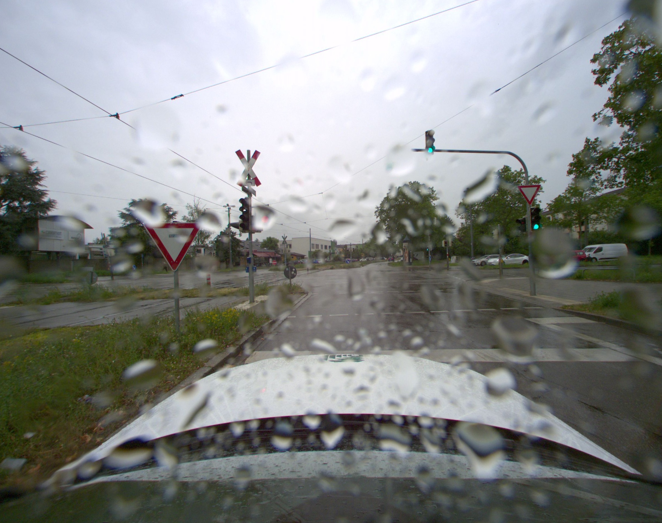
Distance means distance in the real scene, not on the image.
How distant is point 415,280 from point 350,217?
21.2 m

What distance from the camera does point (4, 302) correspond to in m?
11.3

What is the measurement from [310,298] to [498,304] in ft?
20.3

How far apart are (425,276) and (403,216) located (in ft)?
106

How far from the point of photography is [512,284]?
39.6 feet

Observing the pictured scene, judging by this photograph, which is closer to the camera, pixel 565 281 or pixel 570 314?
pixel 570 314

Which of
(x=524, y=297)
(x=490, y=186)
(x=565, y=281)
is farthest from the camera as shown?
(x=565, y=281)

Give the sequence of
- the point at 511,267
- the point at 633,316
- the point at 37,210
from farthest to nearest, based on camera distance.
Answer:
the point at 37,210, the point at 511,267, the point at 633,316

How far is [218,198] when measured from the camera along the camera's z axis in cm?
881

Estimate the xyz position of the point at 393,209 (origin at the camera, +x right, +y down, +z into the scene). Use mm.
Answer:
(12366, -10269, 50896)

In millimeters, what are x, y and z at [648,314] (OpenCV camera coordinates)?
(6648, 1102, 5278)

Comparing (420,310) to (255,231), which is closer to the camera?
(420,310)

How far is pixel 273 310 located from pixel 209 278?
8.31 metres

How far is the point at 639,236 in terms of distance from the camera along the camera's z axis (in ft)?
159

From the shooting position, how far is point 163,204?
71.4 m

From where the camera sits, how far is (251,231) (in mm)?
9082

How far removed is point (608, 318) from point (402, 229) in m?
43.8

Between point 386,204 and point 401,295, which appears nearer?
point 401,295

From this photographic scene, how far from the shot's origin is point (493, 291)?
1051 centimetres

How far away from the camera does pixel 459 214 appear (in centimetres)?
4009

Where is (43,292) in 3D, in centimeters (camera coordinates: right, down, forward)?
(-1240, 132, 1162)

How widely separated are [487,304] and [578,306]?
6.95 ft

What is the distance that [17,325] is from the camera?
19.7 ft
